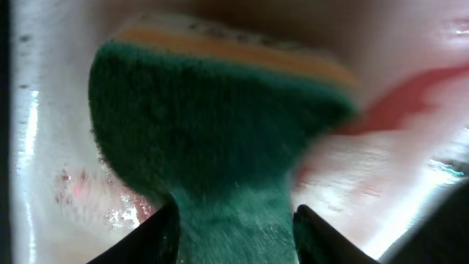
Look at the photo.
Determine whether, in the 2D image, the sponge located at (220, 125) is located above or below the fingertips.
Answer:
above
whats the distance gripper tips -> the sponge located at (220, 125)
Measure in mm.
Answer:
45 mm
